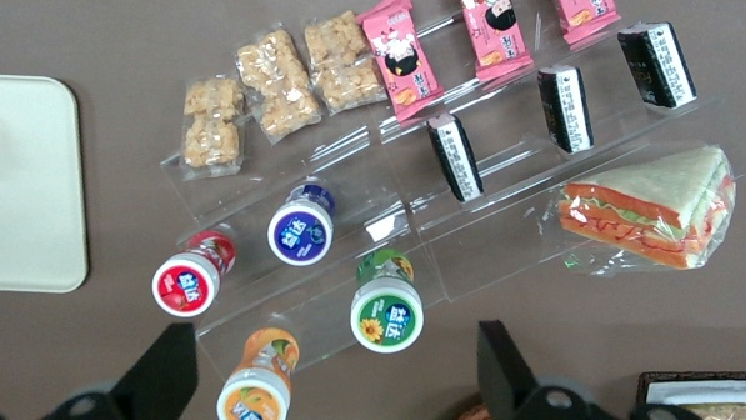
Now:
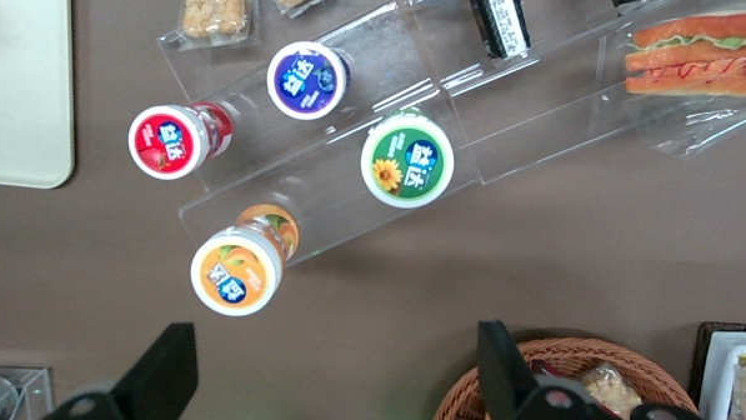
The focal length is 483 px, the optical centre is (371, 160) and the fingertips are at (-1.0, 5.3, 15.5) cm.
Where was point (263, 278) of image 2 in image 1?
[276, 410]
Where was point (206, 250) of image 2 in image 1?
[229, 391]
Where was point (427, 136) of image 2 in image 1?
[401, 301]
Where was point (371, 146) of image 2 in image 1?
[358, 309]
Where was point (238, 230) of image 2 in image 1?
[253, 371]
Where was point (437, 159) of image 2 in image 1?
[410, 316]
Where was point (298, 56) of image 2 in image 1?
[292, 217]
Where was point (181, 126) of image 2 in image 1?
[197, 275]
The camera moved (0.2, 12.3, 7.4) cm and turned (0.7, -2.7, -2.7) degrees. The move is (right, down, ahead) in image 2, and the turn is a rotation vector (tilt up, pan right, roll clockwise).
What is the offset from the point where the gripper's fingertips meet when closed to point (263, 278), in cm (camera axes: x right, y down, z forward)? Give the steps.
Match in image 1: (276, 410)
Lens distortion: small
With the camera's turn undone = (276, 410) rotated by (-0.7, 2.7, 2.7) degrees = (287, 411)
Shift in y = 411 − 278 = 133 px
Pixels from centre = 411 − 160 = 251 px
Depth = (focal length × move down − pixels from centre × move ahead) ÷ shift = (483 × 12.3 − 251 × 7.4) ÷ 133 = (5940.9 − 1857.4) ÷ 133 = 4083.5 ÷ 133 = 30.7 cm
Right of the camera = (x − centre x) × depth ÷ focal length = (263 − 371) × 30.7 ÷ 483 = -6.9 cm
Down from the camera = (y − centre y) × depth ÷ focal length = (278 − 160) × 30.7 ÷ 483 = 7.5 cm
From the fingertips = (right, down, depth) − fingertips = (-6.9, 7.5, 30.7) − (-1.0, 5.3, 15.5) = (-5.9, 2.2, 15.2) cm
Between the fingers? no
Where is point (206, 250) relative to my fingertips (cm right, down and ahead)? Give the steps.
Match in image 1: (229, 391)
Lens distortion: small
With the camera's turn undone = (229, 391) rotated by (-0.7, 2.7, 2.7) degrees = (242, 389)
Shift in y = 389 − 250 = 139 px
Pixels from centre = 389 − 160 = 229 px
Depth = (focal length × move down − pixels from centre × move ahead) ÷ shift = (483 × 12.3 − 229 × 7.4) ÷ 139 = (5940.9 − 1694.6) ÷ 139 = 4246.3 ÷ 139 = 30.5 cm
Right of the camera = (x − centre x) × depth ÷ focal length = (206 − 371) × 30.5 ÷ 483 = -10.4 cm
Down from the camera = (y − centre y) × depth ÷ focal length = (250 − 160) × 30.5 ÷ 483 = 5.7 cm
From the fingertips = (right, down, depth) − fingertips = (-10.4, 5.7, 30.5) − (-1.0, 5.3, 15.5) = (-9.4, 0.4, 15.0) cm
Between the fingers? no
